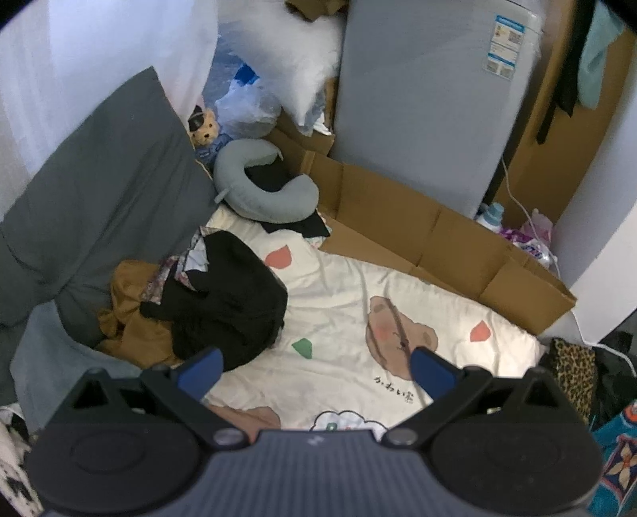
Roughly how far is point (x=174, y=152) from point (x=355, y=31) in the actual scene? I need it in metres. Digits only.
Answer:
0.538
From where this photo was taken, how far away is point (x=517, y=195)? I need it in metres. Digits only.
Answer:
0.800
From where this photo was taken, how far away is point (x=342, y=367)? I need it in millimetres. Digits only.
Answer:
635
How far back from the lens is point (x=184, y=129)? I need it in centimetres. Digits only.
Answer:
63.6
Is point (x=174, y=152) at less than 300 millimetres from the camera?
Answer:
No.
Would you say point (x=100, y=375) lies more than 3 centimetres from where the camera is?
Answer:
Yes.
